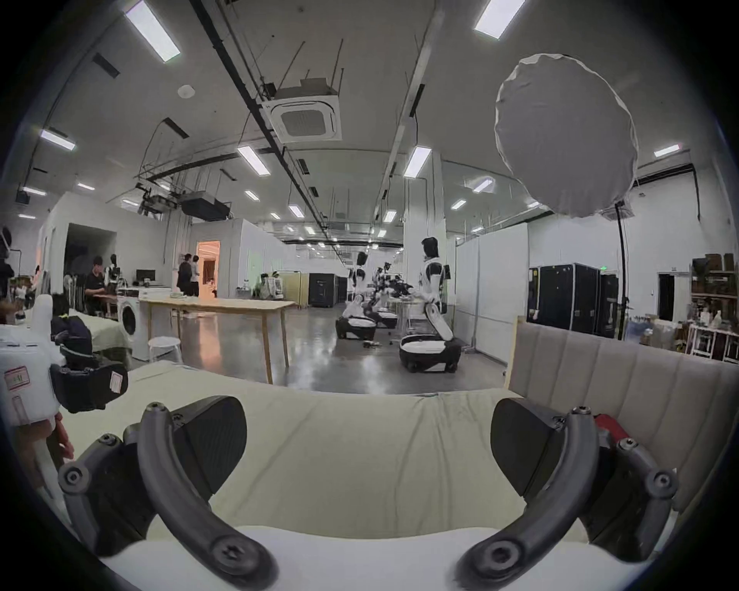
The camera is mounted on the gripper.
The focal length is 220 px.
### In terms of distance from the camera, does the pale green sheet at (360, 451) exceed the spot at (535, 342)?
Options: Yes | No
No

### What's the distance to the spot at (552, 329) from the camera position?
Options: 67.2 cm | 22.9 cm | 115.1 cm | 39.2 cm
67.2 cm

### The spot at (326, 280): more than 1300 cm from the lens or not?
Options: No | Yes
No

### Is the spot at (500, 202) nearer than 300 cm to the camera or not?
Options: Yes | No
No

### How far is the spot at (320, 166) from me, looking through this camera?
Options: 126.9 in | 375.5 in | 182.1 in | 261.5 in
261.5 in

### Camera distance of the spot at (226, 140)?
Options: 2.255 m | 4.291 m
4.291 m

